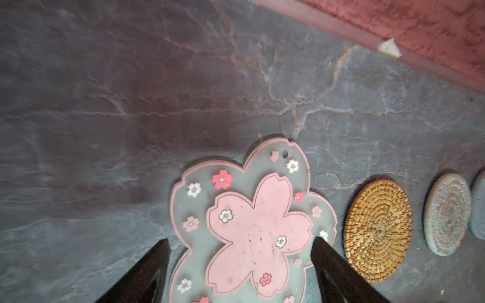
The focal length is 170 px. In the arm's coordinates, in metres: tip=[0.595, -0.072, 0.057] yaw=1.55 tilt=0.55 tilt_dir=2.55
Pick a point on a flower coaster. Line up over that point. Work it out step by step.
Flower coaster: at (252, 230)
Going straight down, the gripper lands at: (222, 219)
Offset right in the picture ≈ 0.025 m
Offset up in the picture ≈ -0.011 m
Picture right, in the arm's axes = (cos(yaw), sin(yaw)) = (cos(1.55), sin(1.55)) = (0.021, 1.000)
Picture up, in the arm's axes = (-sin(yaw), cos(yaw)) = (-1.000, 0.021)
Move = offset right × picture right + offset up × picture up = 0.025 × (0.021, 1.000) + (-0.011) × (-1.000, 0.021) = (0.012, 0.025) m
Goal = tip + move = (0.595, -0.072) + (0.012, 0.025) = (0.607, -0.047) m
Distance to move = √(0.012² + 0.025²) = 0.028 m
Lined up to begin with (within 0.02 m)? 0.028 ≥ 0.02, so no
